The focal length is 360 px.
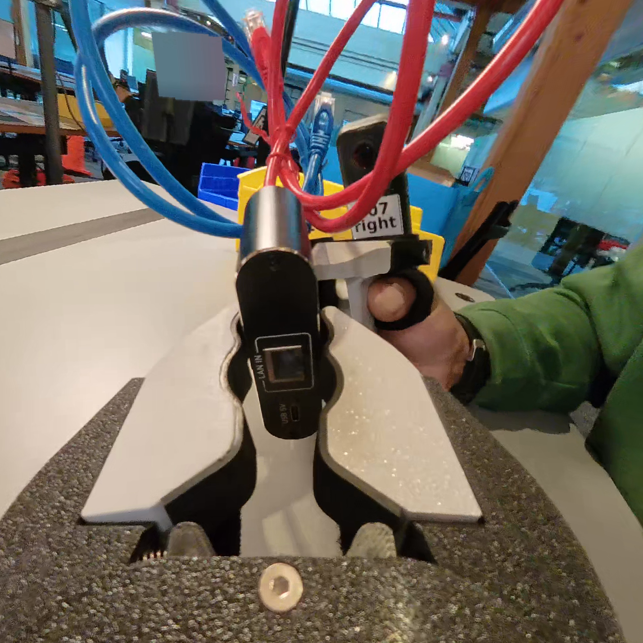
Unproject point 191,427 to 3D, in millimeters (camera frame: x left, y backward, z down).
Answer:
(29, -75, 23)

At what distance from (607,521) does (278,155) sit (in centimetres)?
32.3

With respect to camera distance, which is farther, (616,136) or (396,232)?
(616,136)

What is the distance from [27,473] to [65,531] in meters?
0.157

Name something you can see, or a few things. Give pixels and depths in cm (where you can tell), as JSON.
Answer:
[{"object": "worktop", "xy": [38, 329], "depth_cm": 25.4}, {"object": "red cord", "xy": [342, 49]}, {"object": "free clear-tipped plug", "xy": [257, 25]}, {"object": "switch", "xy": [283, 357], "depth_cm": 11.2}, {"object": "blue cord", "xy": [113, 105]}]

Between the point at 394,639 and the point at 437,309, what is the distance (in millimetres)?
216

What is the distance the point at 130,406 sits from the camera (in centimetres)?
7.9

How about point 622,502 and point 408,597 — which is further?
point 622,502

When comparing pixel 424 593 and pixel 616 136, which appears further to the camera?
pixel 616 136

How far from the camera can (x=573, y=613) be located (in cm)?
5.3

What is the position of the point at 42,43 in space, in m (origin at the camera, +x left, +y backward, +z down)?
(0.433, -0.538, -0.426)

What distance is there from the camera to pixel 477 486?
0.069 m

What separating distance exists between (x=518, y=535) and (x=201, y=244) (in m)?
0.522

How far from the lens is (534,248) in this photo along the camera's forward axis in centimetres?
444.0

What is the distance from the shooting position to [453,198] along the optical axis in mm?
912

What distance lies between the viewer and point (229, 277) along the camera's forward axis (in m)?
0.442

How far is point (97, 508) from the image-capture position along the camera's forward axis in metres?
0.057

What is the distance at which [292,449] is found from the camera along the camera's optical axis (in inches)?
9.15
